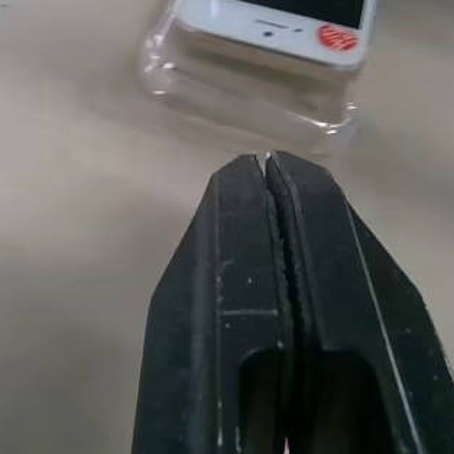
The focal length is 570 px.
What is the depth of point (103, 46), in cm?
15.5
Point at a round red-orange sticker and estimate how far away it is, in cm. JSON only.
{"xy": [337, 39], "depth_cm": 14.8}
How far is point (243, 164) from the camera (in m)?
0.08
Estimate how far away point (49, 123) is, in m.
0.14
